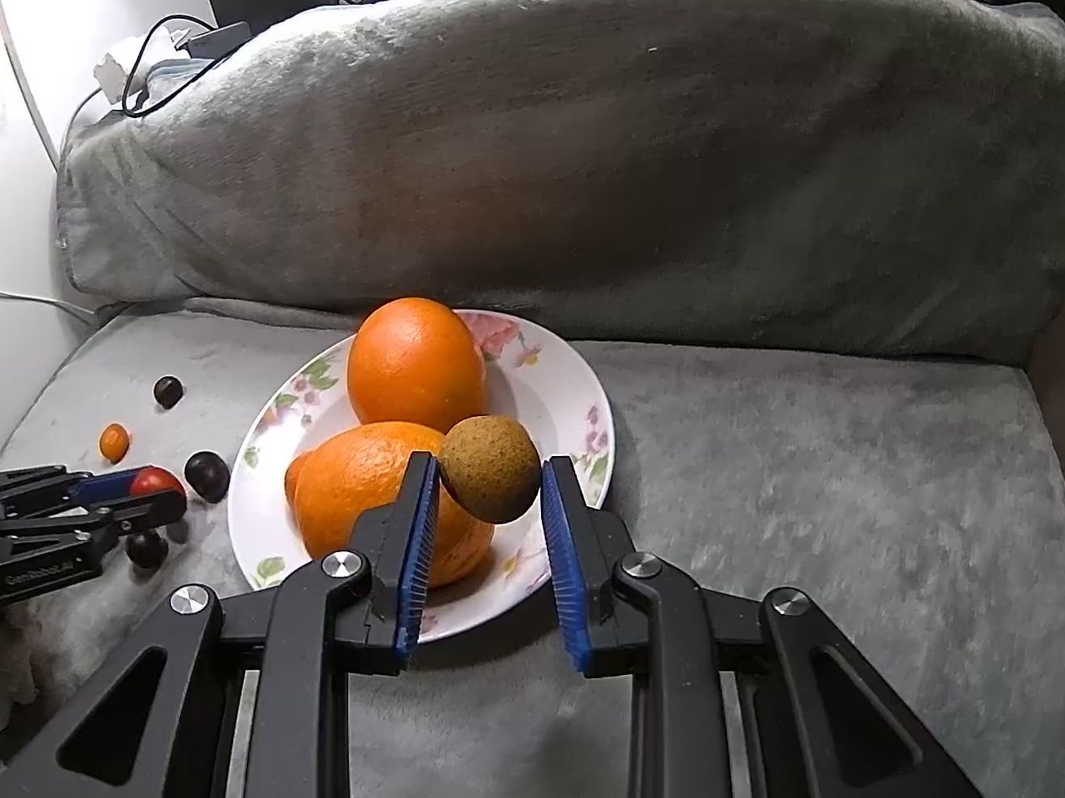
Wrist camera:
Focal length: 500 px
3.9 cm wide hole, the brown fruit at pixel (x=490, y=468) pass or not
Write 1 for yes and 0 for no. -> 1
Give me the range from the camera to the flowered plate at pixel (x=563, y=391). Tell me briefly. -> The estimated depth of the flowered plate at pixel (x=563, y=391) from the camera is 22.5 cm.
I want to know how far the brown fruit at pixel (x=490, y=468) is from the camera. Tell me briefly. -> The brown fruit at pixel (x=490, y=468) has a depth from the camera of 11.3 cm.
